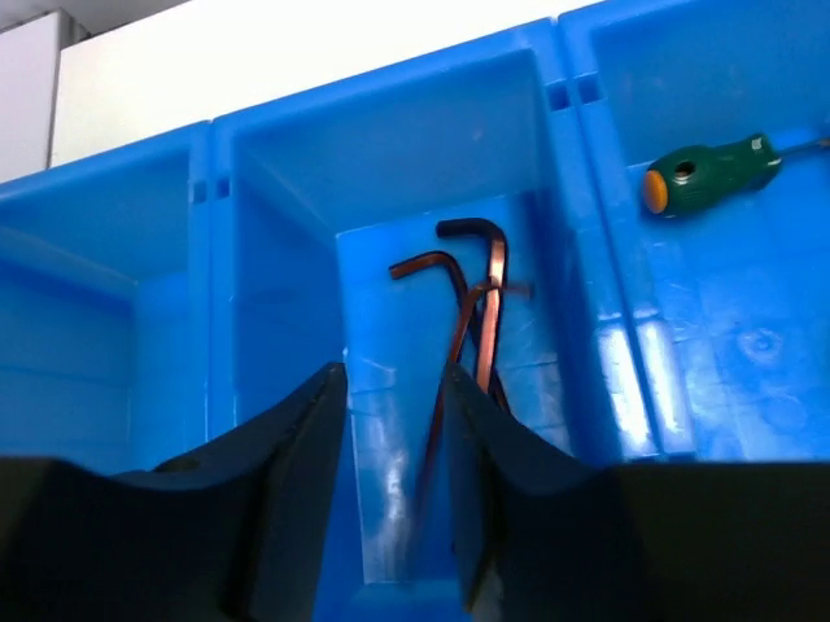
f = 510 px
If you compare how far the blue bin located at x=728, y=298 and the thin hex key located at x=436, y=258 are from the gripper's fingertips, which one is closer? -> the thin hex key
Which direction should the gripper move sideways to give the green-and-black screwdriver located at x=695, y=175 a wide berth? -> left
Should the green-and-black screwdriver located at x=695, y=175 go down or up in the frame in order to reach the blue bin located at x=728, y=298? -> down
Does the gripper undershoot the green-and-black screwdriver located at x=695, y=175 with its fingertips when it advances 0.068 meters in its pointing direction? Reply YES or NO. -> YES
